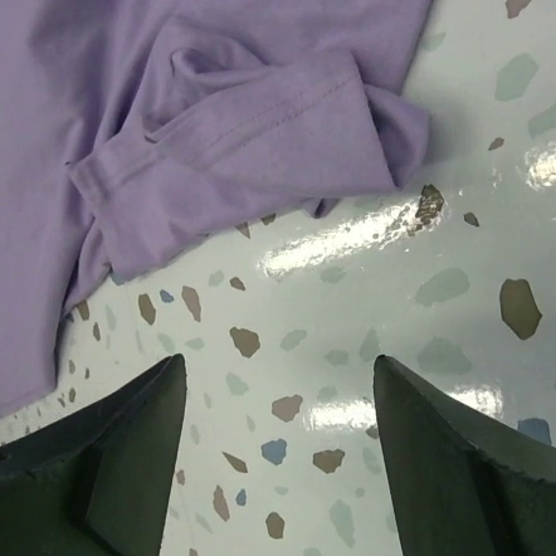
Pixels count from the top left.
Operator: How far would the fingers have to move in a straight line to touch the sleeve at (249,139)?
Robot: 9.2 cm in a straight line.
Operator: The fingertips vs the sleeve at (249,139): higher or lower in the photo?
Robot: In the photo, the fingertips appear lower than the sleeve at (249,139).
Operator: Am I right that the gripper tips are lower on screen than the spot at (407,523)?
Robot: No.
